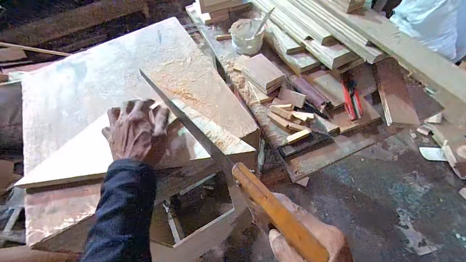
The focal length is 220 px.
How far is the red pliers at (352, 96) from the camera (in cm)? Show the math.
Edges: (345, 72), (356, 120)
Physical size across the view ≈ 10.7 cm
Size in the image = √((356 − 345)² + (120 − 72)²) = 49 px
Distance = focal length × physical size / size in the image = 220 × 10.7 / 49 = 48.0 cm
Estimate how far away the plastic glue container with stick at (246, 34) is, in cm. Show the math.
Edges: (247, 18), (247, 55)
Physical size across the view ≈ 10.2 cm
Size in the image = 55 − 18 = 37 px
Distance = focal length × physical size / size in the image = 220 × 10.2 / 37 = 60.6 cm
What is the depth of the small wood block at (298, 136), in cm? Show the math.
Edges: (287, 141), (311, 130)
Physical size across the view ≈ 5.6 cm
Size in the image = √((311 − 287)² + (141 − 130)²) = 26 px
Distance = focal length × physical size / size in the image = 220 × 5.6 / 26 = 47.4 cm
